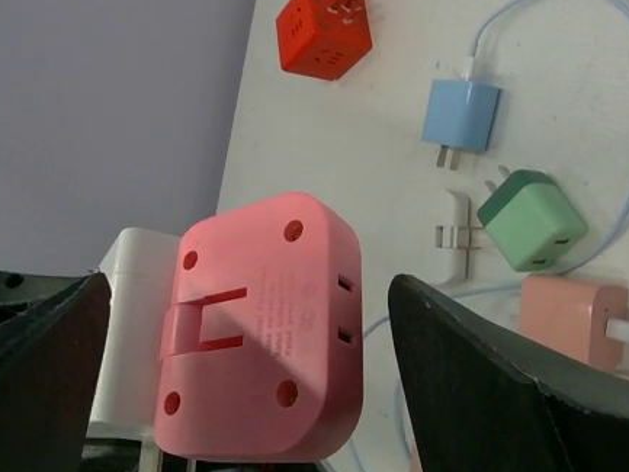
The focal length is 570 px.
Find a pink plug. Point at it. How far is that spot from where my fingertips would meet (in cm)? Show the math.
Where the fingertips would meet: at (248, 287), depth: about 14.9 cm
Pink plug: at (260, 384), depth: about 12.9 cm
Forward = object depth - fingertip depth = 12.9 - 14.9 = -2.0 cm
Right of the fingertips: about 0.3 cm
Down from the fingertips: about 2.0 cm
Total distance = sqrt(forward^2 + right^2 + down^2) = sqrt((-2.0)^2 + 0.3^2 + 2.0^2) = 2.8 cm
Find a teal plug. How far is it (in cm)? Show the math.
Pixel: (528, 217)
Opposite edges: (502, 183), (558, 257)
Apparent size = sqrt((558 - 502)^2 + (257 - 183)^2) = 93 px
Real size: about 5.0 cm
Distance from the camera = focal length * real size / apparent size = 570 * 5.0 / 93 = 30.6 cm
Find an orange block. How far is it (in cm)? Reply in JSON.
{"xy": [324, 35], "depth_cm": 46.8}
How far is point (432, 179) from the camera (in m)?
0.413
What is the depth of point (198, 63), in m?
0.745
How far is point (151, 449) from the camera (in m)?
0.185
